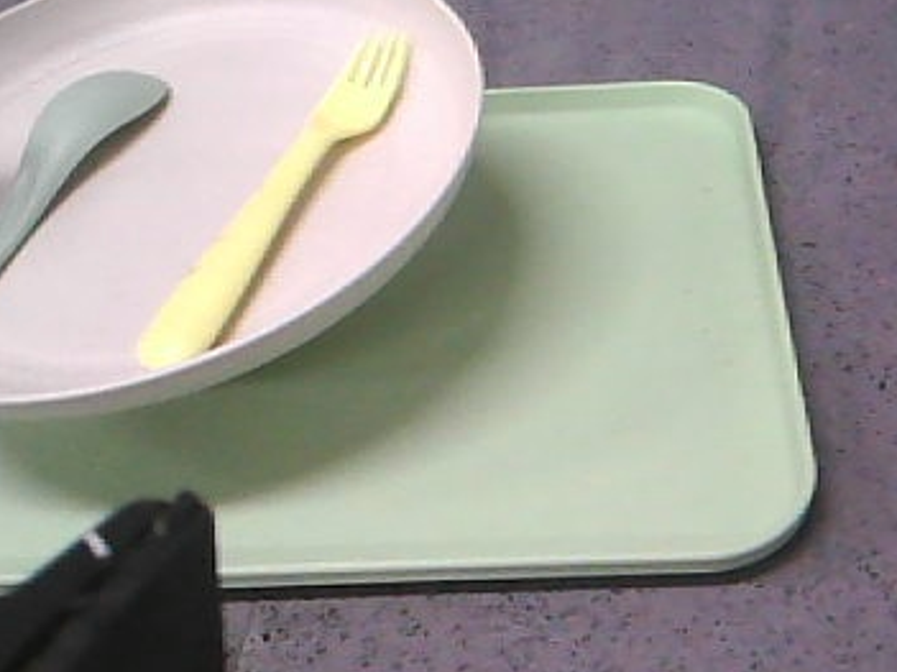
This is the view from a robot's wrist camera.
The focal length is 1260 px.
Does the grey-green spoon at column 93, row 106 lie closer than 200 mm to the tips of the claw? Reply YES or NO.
NO
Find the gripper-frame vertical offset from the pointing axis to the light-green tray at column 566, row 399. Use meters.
down 0.122
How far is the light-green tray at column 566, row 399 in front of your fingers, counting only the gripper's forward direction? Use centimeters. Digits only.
26.5
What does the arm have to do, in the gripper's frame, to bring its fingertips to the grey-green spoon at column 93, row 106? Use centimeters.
left 19.3; down 5.2; forward 37.2
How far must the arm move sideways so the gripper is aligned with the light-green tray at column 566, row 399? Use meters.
left 0.010
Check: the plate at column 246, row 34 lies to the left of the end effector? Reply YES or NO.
YES
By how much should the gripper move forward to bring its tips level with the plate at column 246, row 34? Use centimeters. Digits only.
40.8
